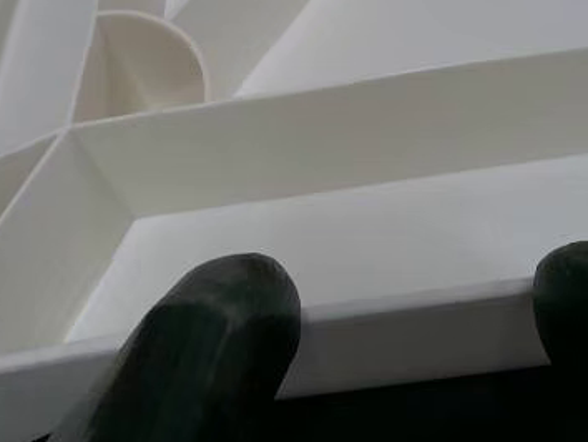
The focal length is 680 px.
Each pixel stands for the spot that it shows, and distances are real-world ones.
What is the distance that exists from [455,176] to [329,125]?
0.034m

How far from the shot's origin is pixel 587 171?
152 mm

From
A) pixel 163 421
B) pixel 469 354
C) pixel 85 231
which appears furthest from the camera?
pixel 85 231

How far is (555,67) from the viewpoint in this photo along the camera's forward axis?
0.131 meters

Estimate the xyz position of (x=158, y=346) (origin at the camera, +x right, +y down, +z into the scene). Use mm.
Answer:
(-13, 13, 69)

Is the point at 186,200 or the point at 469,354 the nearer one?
the point at 469,354

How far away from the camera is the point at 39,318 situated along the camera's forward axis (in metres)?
0.139

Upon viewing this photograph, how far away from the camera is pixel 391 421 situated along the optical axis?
12.1 cm

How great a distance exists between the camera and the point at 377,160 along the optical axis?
0.157m

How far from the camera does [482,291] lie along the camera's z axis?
9.9 cm

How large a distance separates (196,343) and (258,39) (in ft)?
0.477

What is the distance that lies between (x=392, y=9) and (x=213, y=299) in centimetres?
15.9

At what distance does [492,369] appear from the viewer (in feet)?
0.372

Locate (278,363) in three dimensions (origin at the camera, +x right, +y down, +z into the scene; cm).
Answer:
(-0.2, 1.8, 8.7)

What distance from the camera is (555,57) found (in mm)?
130

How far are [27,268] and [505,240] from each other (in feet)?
0.319

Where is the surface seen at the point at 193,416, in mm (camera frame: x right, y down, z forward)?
(-9, 18, 63)

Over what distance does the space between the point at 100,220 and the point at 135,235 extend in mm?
13

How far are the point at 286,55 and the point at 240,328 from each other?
0.463ft

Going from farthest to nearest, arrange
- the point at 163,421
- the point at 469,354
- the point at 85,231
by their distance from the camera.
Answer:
the point at 85,231
the point at 469,354
the point at 163,421

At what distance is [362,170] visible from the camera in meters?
0.158

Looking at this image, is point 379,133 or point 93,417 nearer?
point 93,417

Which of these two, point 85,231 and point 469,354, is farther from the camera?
point 85,231
